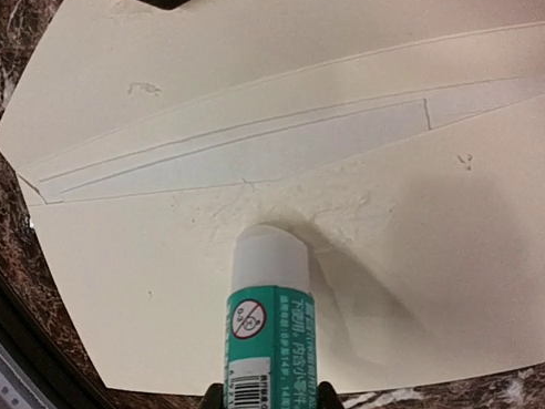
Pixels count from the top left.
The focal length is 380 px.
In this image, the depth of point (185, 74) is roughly 10.6 cm.
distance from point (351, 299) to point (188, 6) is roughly 10.2 cm
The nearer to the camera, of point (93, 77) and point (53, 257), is point (93, 77).
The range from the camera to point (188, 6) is 9.9 cm.
